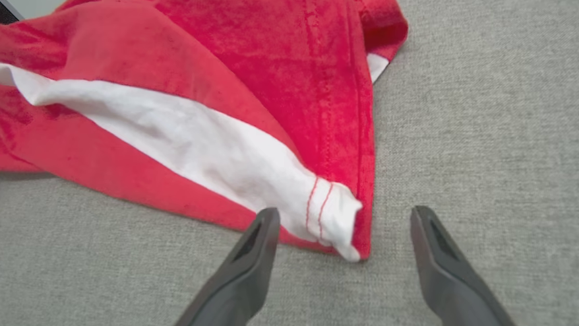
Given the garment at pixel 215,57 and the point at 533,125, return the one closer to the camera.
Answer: The point at 533,125.
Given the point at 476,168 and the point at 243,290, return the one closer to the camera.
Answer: The point at 243,290.
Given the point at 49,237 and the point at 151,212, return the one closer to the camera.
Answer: The point at 151,212.
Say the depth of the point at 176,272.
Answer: 6.0 inches.
